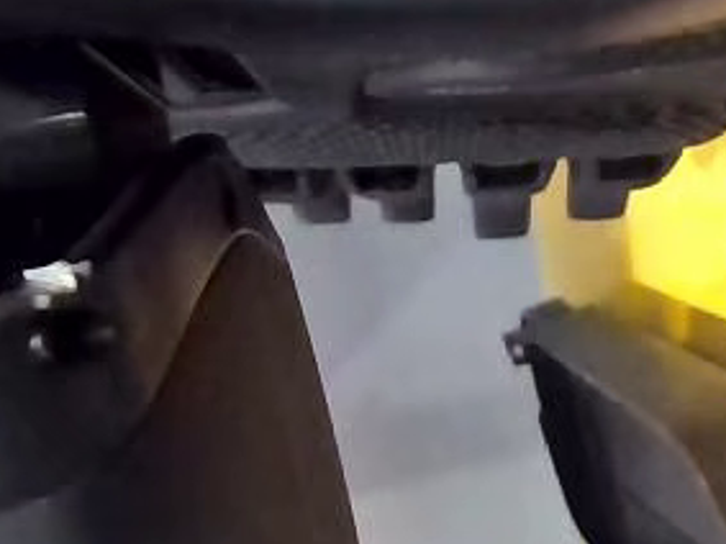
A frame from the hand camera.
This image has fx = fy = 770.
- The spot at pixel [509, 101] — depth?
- about 2.7 inches
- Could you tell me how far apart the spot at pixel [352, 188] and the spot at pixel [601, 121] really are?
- about 1.5 inches
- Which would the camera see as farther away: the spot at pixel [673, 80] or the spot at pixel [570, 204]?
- the spot at pixel [570, 204]
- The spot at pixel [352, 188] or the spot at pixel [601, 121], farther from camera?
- the spot at pixel [352, 188]
